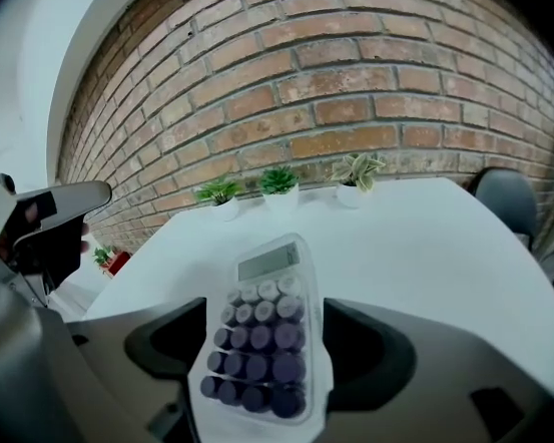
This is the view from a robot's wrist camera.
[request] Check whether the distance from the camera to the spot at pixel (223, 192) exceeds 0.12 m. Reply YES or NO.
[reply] YES.
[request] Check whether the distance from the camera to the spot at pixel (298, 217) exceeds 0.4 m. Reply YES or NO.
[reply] NO.
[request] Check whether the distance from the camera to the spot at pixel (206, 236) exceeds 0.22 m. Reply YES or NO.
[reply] YES.
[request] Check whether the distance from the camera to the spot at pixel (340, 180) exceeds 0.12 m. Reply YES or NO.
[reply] YES.
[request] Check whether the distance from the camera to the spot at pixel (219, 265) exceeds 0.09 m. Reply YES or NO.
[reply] YES.
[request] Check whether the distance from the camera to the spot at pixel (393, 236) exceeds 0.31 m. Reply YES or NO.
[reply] NO.
